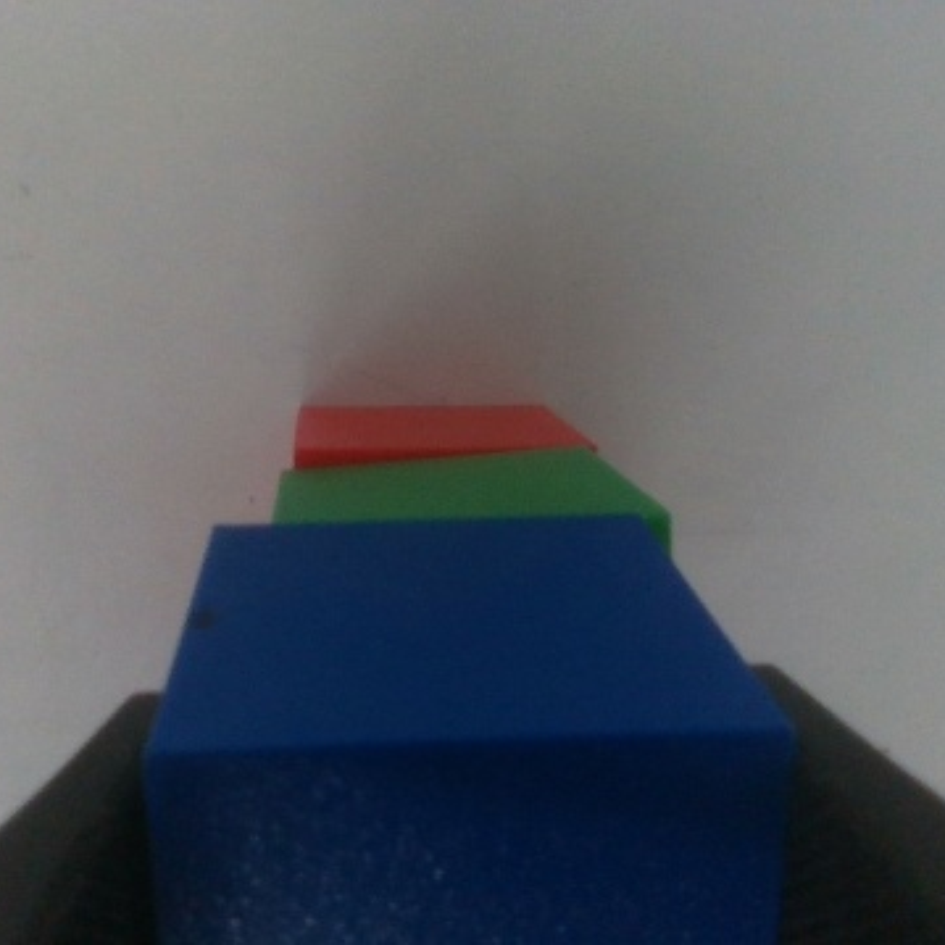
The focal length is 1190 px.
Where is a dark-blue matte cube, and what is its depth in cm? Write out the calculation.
Pixel: (467, 759)
Edge pixels: (156, 731), (788, 731)
Span in pixels = 788 - 156 = 632 px
True span ≈ 5.4 cm
Distance from the camera = focal length * true span / span in pixels = 1190 * 5.4 / 632 = 10.2 cm
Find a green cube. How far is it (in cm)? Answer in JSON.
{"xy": [561, 483], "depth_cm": 21.2}
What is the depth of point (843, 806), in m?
0.088
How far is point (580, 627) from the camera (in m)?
0.132
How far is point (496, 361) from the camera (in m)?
0.236
